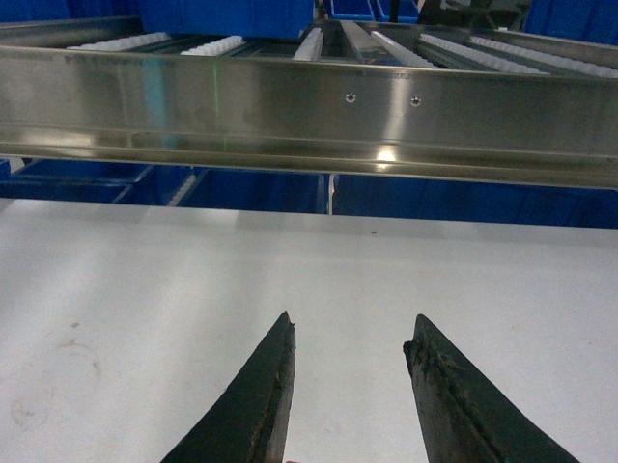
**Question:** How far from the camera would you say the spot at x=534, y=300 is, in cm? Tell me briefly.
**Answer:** Maybe 38.4 cm.

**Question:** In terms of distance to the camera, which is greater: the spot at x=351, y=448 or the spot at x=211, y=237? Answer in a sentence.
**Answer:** My answer is the spot at x=211, y=237.

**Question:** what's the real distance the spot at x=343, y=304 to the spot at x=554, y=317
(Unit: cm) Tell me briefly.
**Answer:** Best guess: 20.2 cm.

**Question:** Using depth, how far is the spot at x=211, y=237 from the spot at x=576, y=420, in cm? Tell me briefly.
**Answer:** Straight line: 36.9 cm.

